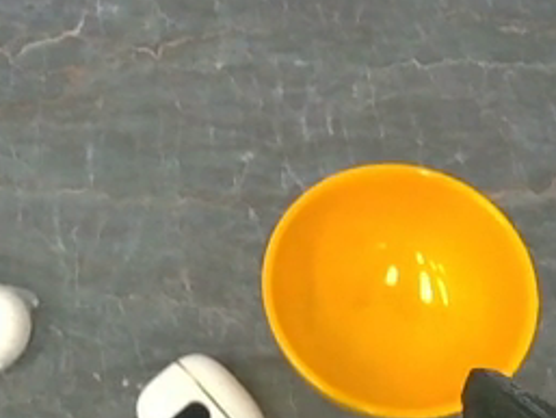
Estimate depth: the surface at 262,230.
approximately 42 centimeters
How do the surface at 515,410 and the surface at 319,293 compare, which is closer to the camera?
the surface at 515,410
The surface at 448,349 vs the surface at 232,128, which is nearer the lens?
the surface at 448,349
